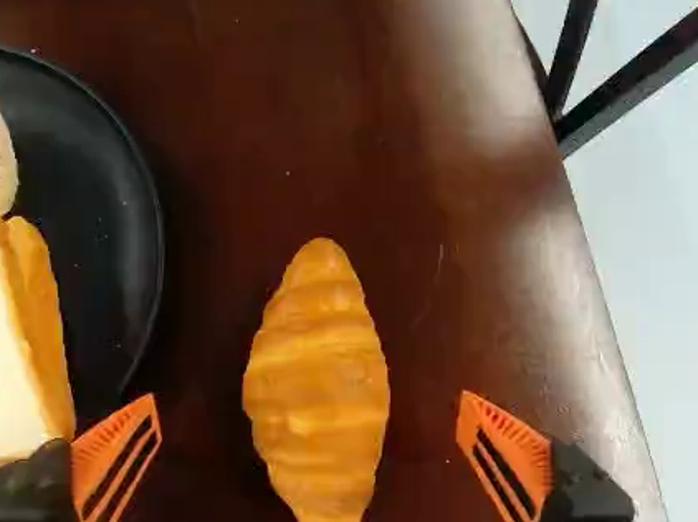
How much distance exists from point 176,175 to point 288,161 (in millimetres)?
65

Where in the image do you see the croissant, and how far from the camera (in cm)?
[316,392], 15.9 cm

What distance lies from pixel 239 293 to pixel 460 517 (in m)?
0.166

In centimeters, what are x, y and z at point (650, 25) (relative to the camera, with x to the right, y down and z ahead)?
(85.2, -65.9, 130.5)

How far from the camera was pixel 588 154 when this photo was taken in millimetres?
1148

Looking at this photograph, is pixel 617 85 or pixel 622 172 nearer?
pixel 617 85

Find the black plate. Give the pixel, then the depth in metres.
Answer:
[105,222], 0.209 metres

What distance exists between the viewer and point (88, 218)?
20.9 centimetres

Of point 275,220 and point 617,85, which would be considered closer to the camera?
point 275,220

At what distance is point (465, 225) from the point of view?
0.785 ft

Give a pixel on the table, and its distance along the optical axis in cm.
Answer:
(262, 96), 24.9 cm

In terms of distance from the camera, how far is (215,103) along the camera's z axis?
0.802 ft

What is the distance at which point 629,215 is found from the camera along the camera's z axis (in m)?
1.110

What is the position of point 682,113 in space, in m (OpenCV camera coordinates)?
(0.903, -0.393, 1.227)

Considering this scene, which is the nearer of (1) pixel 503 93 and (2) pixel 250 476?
(2) pixel 250 476

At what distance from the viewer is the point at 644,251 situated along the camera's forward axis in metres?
1.085

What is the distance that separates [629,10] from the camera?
4.302 feet

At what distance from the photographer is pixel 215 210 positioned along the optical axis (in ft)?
0.737

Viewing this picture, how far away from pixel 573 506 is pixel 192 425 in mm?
167

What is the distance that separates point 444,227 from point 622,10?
4.789 ft
